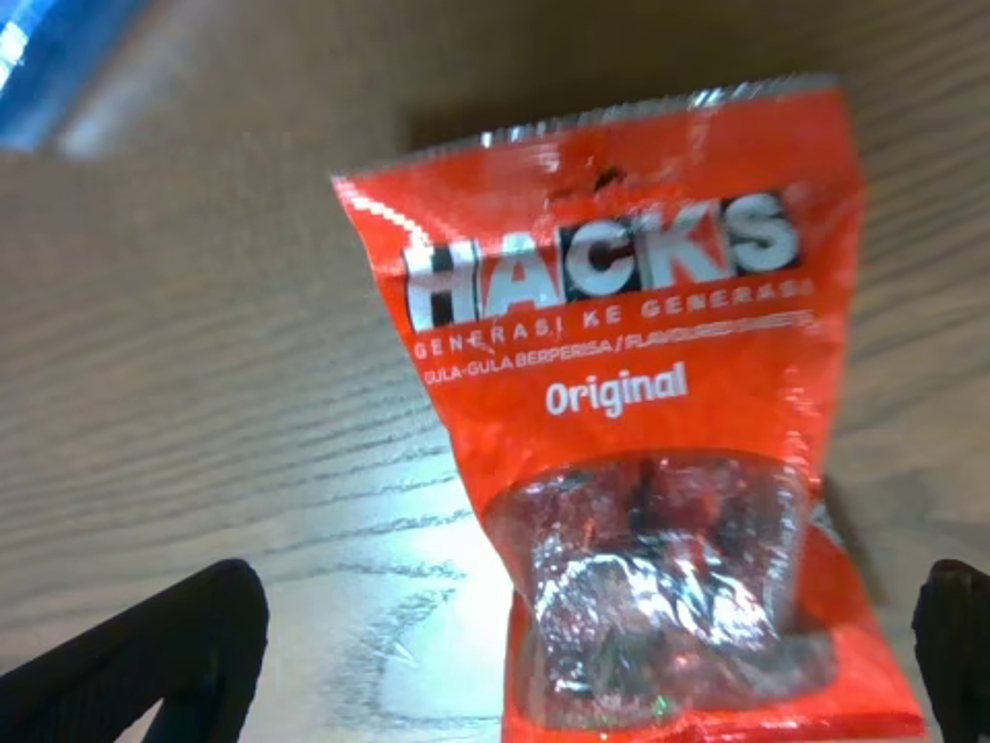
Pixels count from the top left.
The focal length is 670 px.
The planar move that aligns the end effector with the red snack bag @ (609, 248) is 0.4 centimeters to the right and 3.4 centimeters up.
The red snack bag lies at roughly 14.7 centimeters from the camera.
